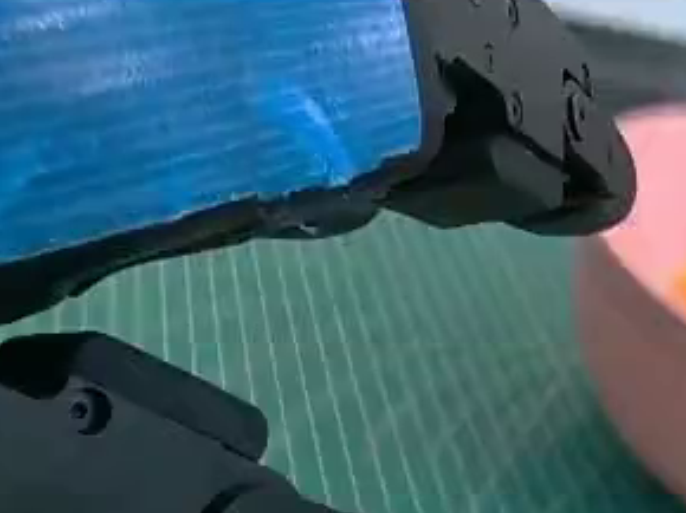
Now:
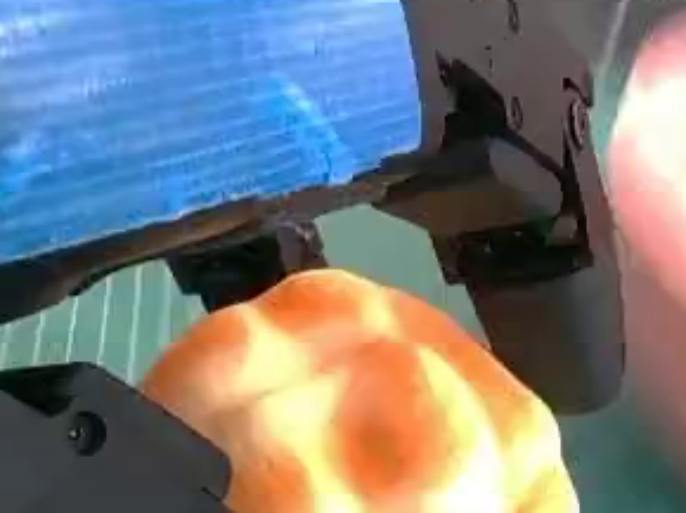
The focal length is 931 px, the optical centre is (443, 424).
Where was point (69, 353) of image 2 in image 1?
hidden
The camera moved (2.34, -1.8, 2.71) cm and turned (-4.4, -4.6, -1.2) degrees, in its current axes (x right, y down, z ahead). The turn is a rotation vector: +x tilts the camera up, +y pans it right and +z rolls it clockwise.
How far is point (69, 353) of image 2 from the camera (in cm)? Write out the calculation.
In image 1: hidden, so can't triangulate
Estimated depth ≈ 30.5 cm
